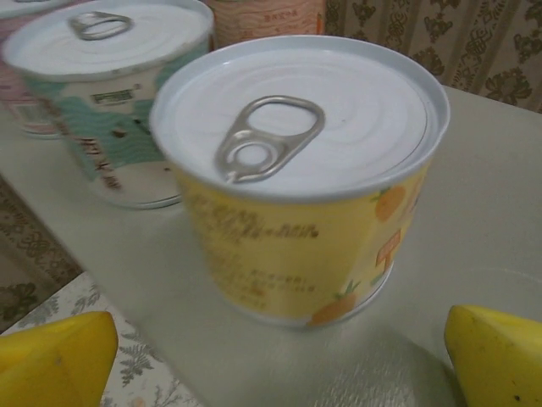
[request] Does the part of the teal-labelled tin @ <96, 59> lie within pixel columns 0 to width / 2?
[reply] yes
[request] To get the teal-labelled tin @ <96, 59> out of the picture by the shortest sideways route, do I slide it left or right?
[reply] left
